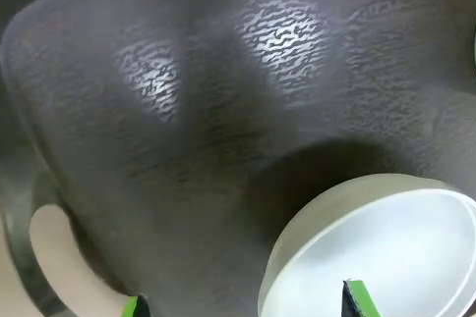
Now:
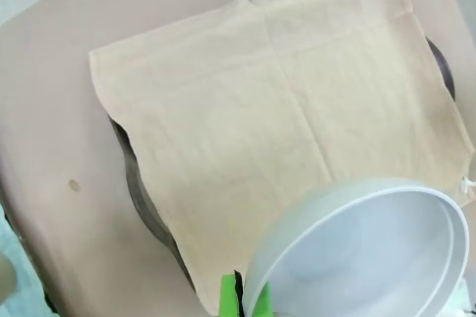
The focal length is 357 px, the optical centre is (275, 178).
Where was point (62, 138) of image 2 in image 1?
out of view
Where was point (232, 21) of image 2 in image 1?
out of view
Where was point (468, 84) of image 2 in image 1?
out of view
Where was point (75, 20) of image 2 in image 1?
out of view
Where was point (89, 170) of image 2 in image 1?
out of view
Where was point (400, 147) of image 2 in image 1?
out of view
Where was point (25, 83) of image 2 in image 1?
out of view
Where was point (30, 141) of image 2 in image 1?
out of view
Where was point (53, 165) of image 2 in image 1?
out of view
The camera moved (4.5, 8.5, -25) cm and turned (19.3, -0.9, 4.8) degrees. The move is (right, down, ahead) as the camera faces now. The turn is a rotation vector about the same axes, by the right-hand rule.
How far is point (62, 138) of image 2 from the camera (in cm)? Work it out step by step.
Same point in image 1: out of view, so can't triangulate
Depth ≈ 37.1 cm
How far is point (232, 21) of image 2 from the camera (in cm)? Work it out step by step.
Same point in image 1: out of view, so can't triangulate
Depth ≈ 38.1 cm
